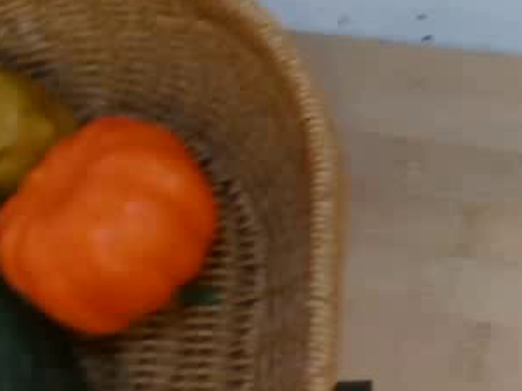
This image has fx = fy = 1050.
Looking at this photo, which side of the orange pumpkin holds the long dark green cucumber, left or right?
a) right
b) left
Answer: b
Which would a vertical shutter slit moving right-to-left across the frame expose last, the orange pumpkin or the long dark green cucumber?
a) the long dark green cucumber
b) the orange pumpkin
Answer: a
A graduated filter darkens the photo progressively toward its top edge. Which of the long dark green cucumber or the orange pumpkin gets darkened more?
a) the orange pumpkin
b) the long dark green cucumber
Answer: a
